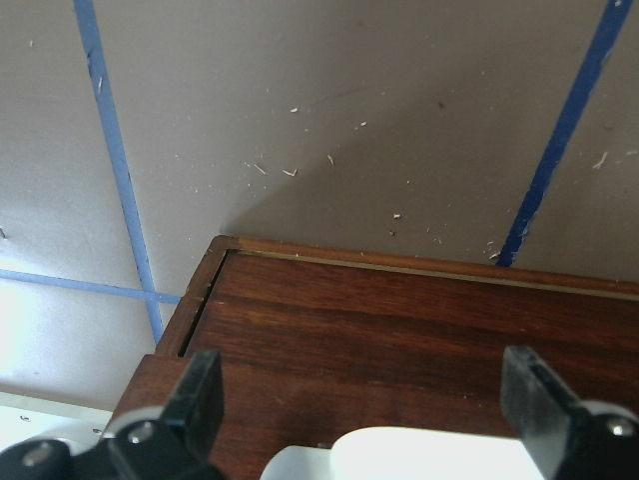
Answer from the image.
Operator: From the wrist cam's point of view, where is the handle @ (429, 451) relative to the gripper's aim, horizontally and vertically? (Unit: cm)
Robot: Lining up the fingers on the handle @ (429, 451) means moving them 3.1 centimetres to the right and 5.6 centimetres down.
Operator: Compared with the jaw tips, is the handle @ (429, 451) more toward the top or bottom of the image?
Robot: The handle @ (429, 451) is nearer the bottom of the image than the jaw tips.
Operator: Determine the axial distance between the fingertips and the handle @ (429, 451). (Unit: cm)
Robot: Along the tool axis, the handle @ (429, 451) sits beyond the tool tip by 2.6 centimetres.
